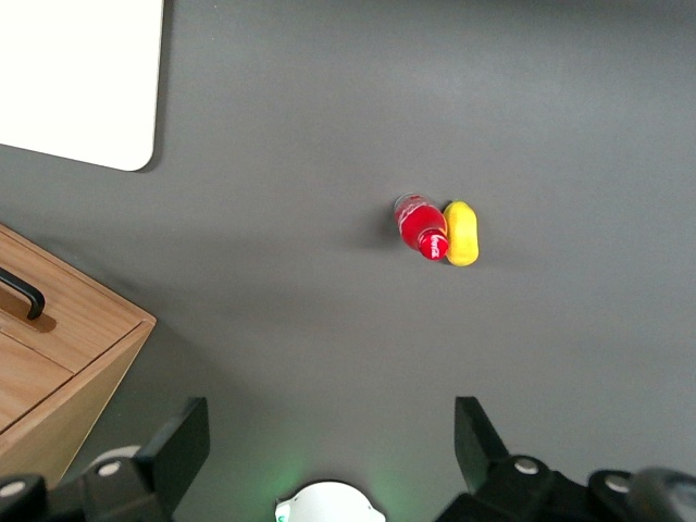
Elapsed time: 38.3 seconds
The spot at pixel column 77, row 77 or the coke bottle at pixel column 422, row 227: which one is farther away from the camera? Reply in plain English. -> The spot at pixel column 77, row 77 is further away.
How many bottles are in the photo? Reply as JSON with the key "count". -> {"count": 1}
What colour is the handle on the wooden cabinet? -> The handle on the wooden cabinet is black.
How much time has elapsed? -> The elapsed time is 38.3 seconds.
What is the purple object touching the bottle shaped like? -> It's yellow, not purple, and rounded and oblong.
